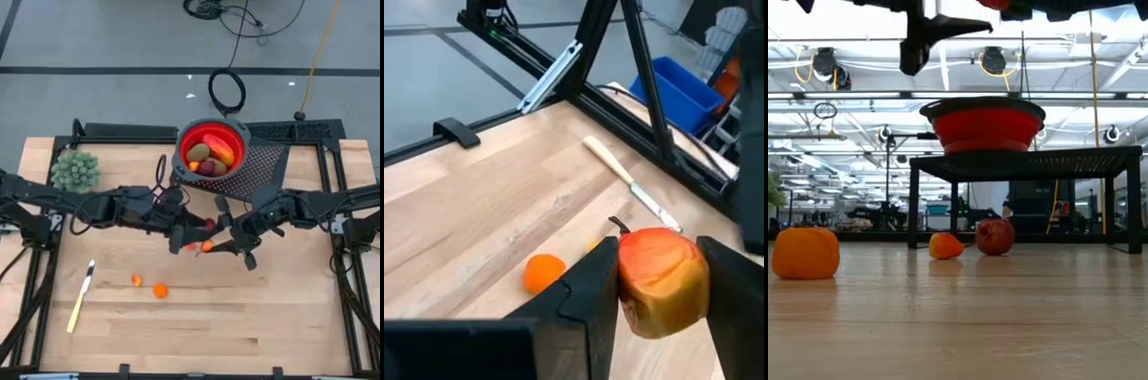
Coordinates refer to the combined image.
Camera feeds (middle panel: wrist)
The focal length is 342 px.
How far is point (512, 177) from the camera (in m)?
0.443
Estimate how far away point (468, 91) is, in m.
1.944
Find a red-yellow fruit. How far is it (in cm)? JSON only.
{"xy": [661, 280], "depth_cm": 8.7}
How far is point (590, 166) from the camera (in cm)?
52.7
